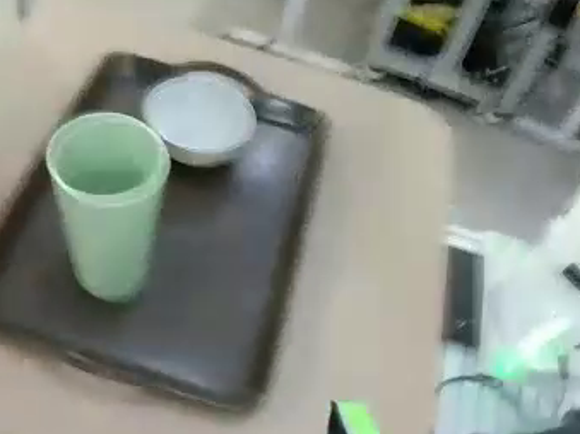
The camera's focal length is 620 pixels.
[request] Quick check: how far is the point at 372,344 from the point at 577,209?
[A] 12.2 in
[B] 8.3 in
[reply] [A] 12.2 in
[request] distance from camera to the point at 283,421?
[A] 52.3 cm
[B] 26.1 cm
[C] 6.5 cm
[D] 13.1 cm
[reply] [A] 52.3 cm
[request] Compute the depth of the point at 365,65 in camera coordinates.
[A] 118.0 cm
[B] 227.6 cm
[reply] [B] 227.6 cm
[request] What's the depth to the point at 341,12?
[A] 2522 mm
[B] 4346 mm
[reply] [A] 2522 mm
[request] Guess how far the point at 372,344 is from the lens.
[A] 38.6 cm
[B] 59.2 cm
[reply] [B] 59.2 cm
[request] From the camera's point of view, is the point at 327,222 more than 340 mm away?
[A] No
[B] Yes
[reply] [B] Yes
